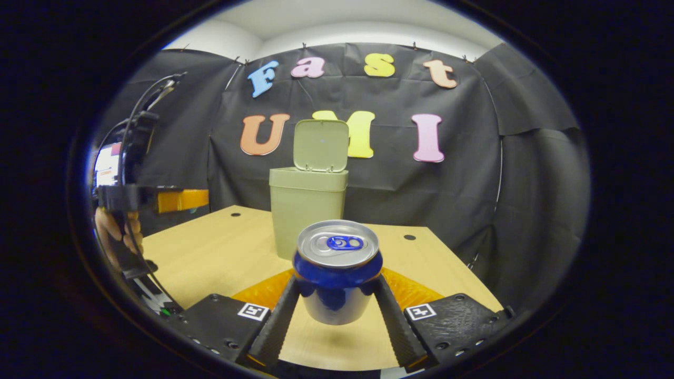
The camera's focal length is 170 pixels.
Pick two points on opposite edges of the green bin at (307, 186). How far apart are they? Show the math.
Physical size ≈ 19.6 cm
Edges: (270, 189), (345, 190)
Apparent size = sqrt((345 - 270)^2 + (190 - 189)^2) = 75 px
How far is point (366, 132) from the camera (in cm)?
84.0
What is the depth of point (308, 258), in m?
0.09
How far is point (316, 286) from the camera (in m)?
0.09
